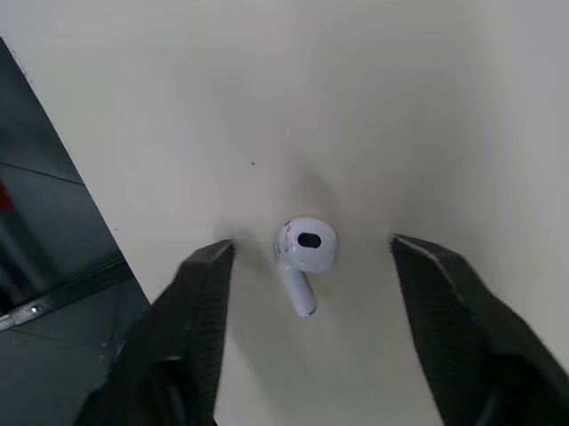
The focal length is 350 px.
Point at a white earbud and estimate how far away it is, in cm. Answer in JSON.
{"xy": [305, 243], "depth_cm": 9.8}
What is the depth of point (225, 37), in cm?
9.2
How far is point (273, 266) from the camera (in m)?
0.108
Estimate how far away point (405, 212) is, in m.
0.102
